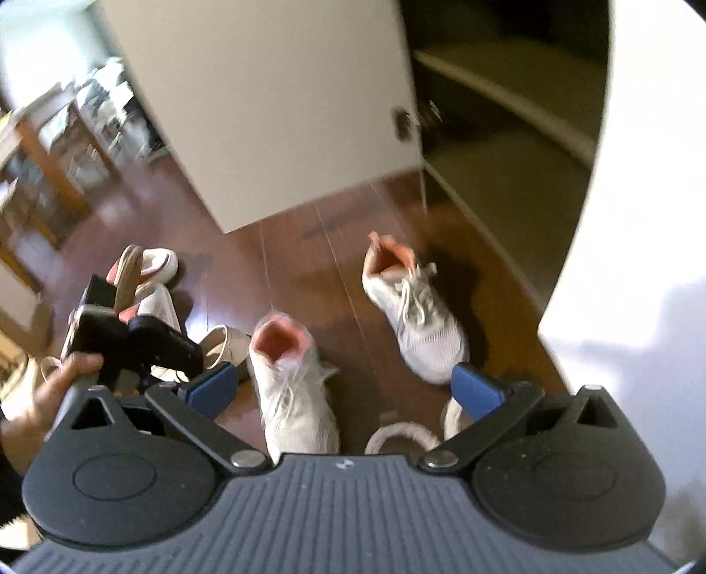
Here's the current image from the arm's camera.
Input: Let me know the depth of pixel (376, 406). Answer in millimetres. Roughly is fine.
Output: around 444 mm
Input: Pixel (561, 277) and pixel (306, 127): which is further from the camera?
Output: pixel (306, 127)
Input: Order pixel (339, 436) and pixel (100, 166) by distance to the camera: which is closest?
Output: pixel (339, 436)
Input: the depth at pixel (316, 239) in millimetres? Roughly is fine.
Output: around 686 mm
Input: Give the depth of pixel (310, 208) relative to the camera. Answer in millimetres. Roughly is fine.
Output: around 757 mm
